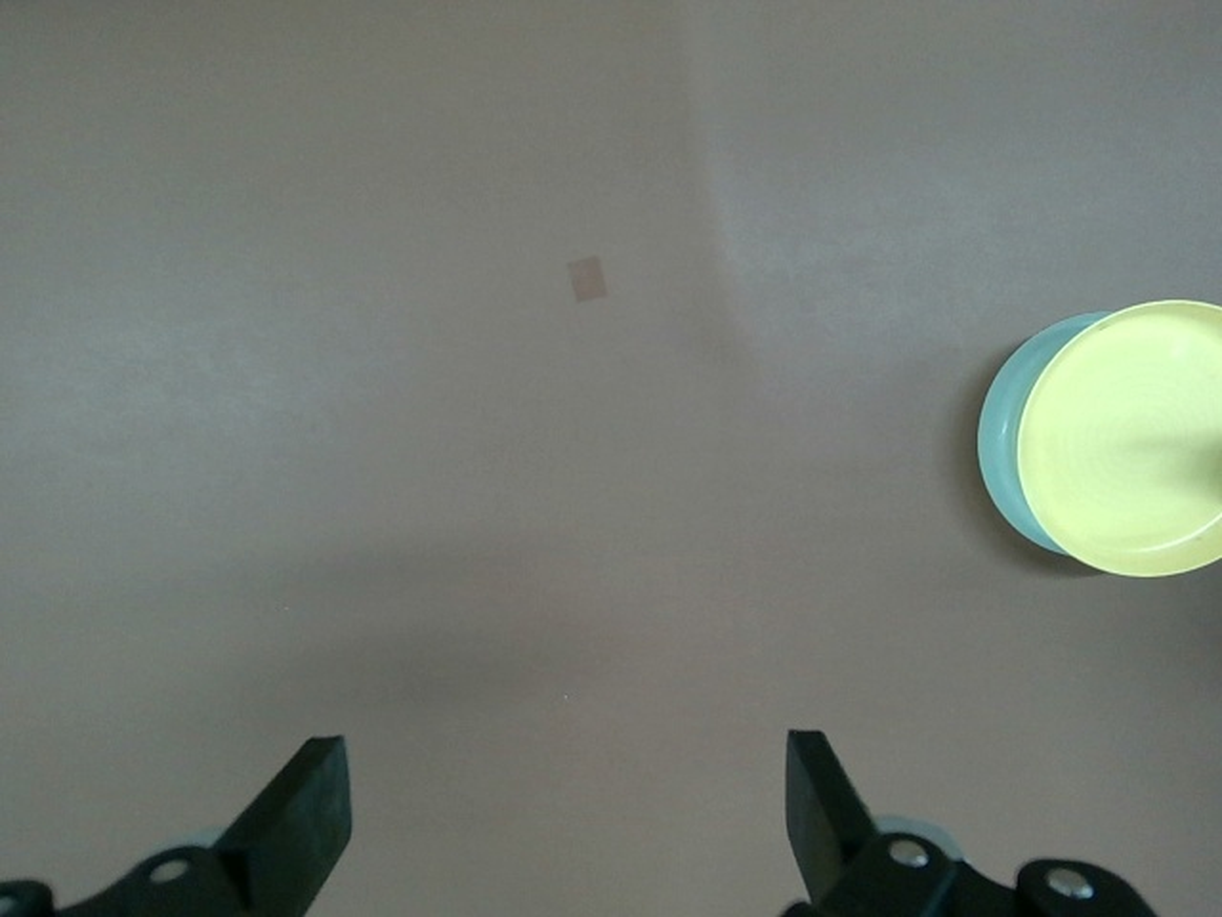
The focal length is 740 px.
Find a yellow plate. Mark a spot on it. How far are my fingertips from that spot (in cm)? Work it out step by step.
Where the fingertips would meet: at (570, 746), depth ≈ 16.4 cm
Yellow plate: at (1121, 415), depth ≈ 53.0 cm
Ahead = object depth - fingertip depth = 53.0 - 16.4 = 36.6 cm
Right of the fingertips ≈ 37.5 cm
Down from the fingertips ≈ -9.9 cm
Straight-line distance = sqrt(ahead^2 + right^2 + down^2) = sqrt(36.6^2 + 37.5^2 + (-9.9)^2) = 53.3 cm
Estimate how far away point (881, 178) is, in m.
0.53
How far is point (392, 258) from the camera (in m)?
0.55
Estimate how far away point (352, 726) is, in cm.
58.2
